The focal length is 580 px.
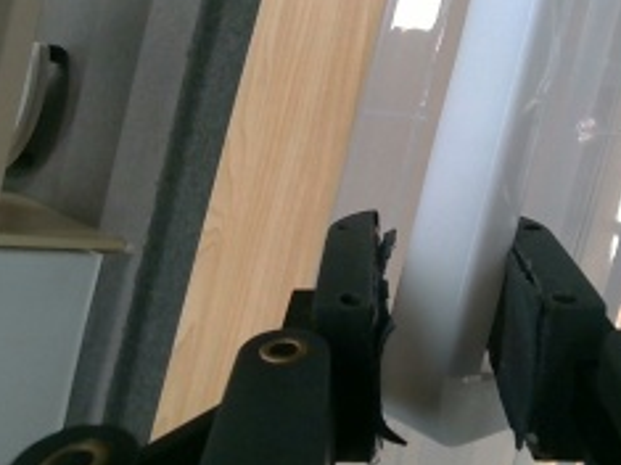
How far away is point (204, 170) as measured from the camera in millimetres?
1411

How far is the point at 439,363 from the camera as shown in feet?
0.303

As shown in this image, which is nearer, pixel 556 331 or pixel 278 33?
pixel 556 331

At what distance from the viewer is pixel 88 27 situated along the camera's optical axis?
1761 millimetres

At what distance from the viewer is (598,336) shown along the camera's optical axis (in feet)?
0.250

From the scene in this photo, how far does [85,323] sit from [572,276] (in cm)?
157.1

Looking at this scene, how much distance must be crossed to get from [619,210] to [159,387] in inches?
52.36

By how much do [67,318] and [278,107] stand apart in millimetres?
1211

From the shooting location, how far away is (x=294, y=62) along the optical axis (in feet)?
1.468

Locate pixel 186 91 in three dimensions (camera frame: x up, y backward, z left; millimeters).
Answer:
(353, -1471, 303)

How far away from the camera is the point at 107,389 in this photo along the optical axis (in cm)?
155.3

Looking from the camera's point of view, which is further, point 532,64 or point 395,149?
point 395,149

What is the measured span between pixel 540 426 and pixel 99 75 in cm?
180.6

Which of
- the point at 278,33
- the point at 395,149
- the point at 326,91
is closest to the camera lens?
the point at 395,149

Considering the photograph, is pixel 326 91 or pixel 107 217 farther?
pixel 107 217

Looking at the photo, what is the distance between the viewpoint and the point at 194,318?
493 mm

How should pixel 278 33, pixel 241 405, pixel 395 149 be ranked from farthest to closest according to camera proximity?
pixel 278 33, pixel 395 149, pixel 241 405

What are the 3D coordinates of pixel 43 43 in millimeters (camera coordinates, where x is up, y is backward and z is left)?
(560, -1784, 780)

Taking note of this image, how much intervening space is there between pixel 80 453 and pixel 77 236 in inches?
60.07

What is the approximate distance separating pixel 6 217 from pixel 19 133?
345mm

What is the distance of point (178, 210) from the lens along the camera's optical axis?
1457 mm

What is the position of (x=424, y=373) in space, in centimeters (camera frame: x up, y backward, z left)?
(-2.3, -9.4, -1.9)

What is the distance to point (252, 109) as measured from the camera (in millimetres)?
471
